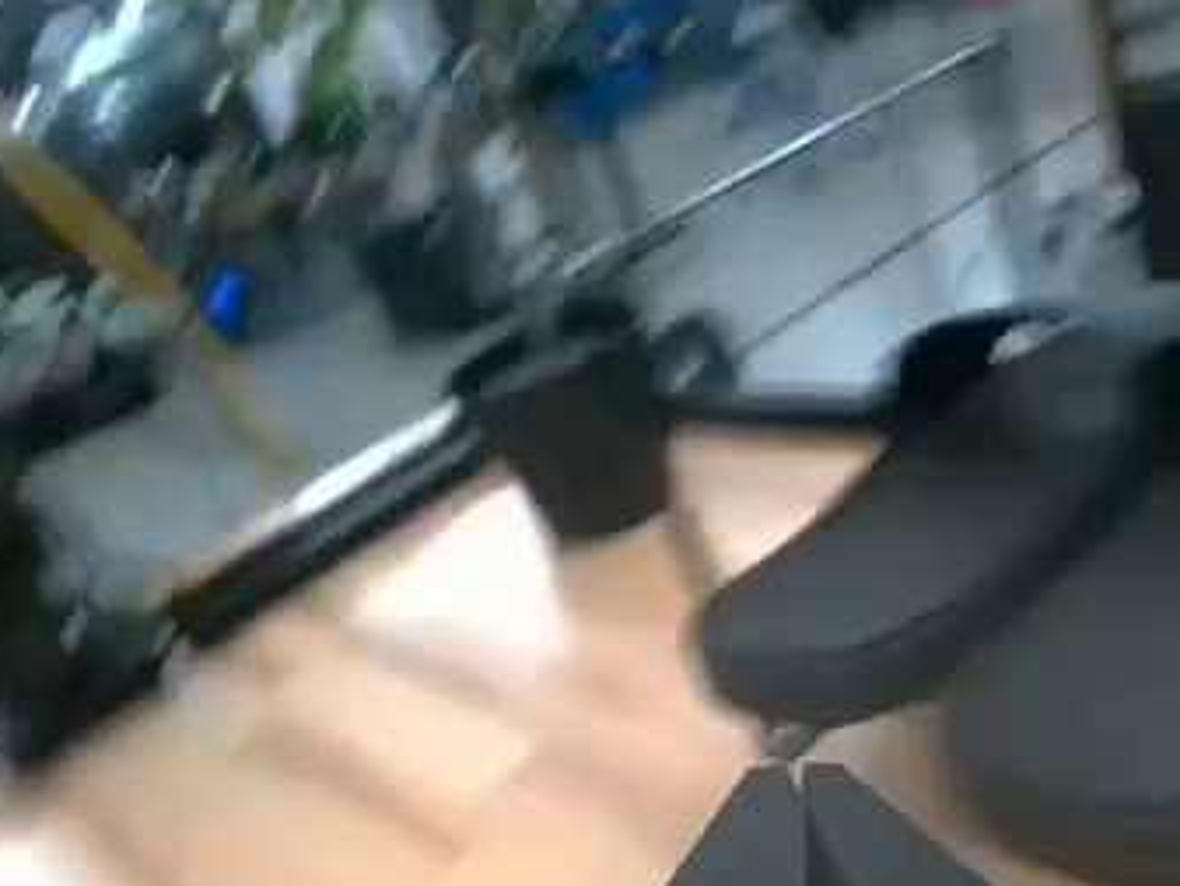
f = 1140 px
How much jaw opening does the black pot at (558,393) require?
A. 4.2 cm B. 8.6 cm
B

